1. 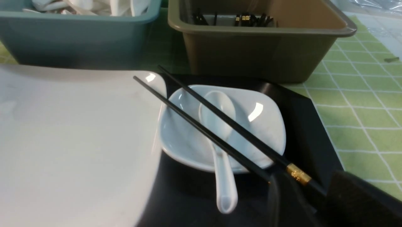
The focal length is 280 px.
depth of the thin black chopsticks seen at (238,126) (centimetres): 27.9
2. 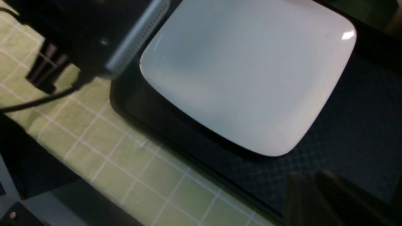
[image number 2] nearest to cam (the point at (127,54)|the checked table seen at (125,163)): point at (127,54)
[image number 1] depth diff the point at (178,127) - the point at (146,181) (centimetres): 5.1
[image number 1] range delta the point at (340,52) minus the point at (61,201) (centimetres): 24.9
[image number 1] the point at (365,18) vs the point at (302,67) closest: point at (302,67)
